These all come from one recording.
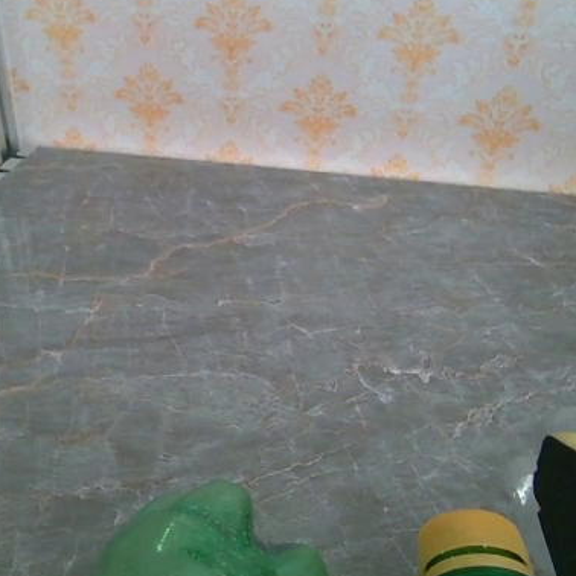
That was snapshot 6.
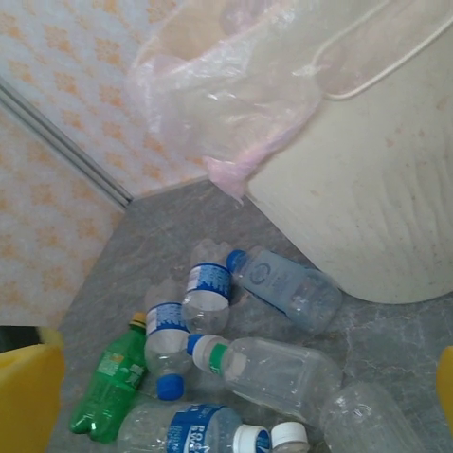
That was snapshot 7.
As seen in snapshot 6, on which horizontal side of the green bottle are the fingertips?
left
